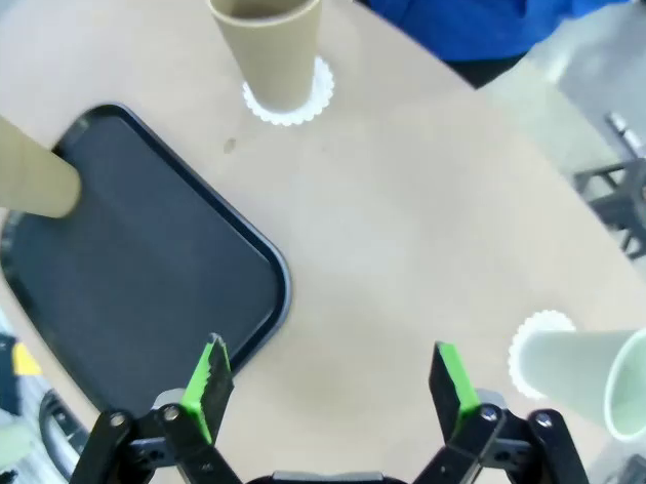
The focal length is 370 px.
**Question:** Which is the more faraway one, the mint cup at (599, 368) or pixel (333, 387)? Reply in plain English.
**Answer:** I'd go with pixel (333, 387).

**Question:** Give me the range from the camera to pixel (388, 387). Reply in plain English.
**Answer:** 13.5 in, roughly.

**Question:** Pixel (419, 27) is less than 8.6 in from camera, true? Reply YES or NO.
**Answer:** NO

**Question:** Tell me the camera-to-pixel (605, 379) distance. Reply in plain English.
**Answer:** The camera is 7.7 in from pixel (605, 379).

